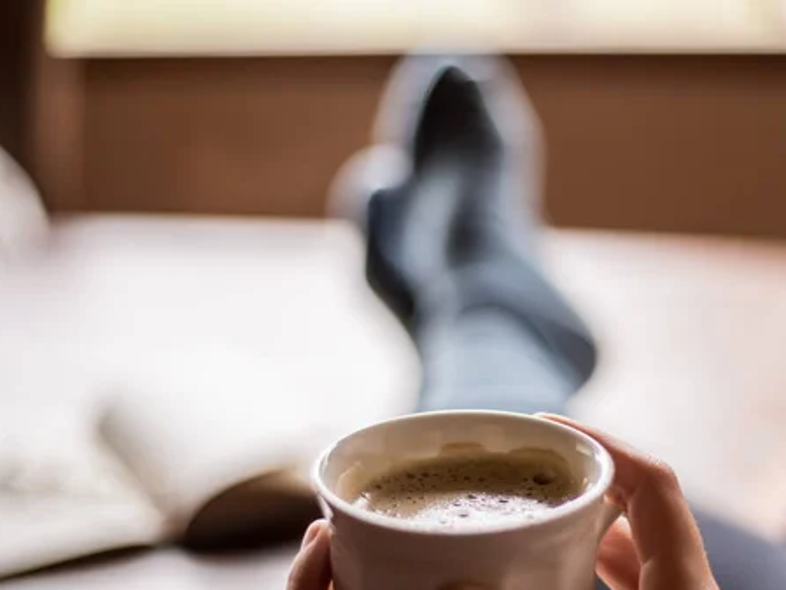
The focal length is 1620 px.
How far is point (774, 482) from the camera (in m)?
0.662
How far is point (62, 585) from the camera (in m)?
0.582
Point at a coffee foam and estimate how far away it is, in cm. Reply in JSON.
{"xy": [473, 489], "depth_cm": 45.4}
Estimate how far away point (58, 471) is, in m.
0.634
